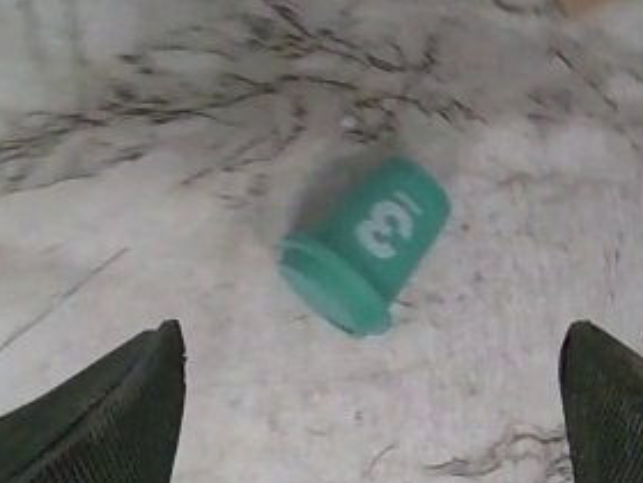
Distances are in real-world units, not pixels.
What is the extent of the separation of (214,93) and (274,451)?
4.01 inches

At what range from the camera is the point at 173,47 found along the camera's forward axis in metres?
0.252

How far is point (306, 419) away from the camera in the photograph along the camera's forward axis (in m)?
0.258

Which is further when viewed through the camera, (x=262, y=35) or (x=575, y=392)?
(x=262, y=35)

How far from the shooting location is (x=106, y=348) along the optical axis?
24.9 centimetres

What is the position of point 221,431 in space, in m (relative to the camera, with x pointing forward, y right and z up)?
(0.254, -0.028, -0.053)

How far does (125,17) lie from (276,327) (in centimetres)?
9.5

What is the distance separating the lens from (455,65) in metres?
0.263

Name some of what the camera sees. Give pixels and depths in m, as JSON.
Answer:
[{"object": "lone teal capsule", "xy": [363, 242], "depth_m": 0.228}]

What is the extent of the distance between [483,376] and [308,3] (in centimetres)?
11.9

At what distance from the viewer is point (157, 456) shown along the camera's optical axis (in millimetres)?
132

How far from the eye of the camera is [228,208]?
254 millimetres

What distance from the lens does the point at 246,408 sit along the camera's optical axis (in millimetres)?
255

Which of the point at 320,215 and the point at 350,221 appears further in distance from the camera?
the point at 320,215

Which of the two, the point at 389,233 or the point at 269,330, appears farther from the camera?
the point at 269,330

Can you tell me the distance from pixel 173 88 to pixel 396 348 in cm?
9.6

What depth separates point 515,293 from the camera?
26.7 cm

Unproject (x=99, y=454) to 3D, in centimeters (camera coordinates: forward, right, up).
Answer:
(10.4, -2.5, -2.4)
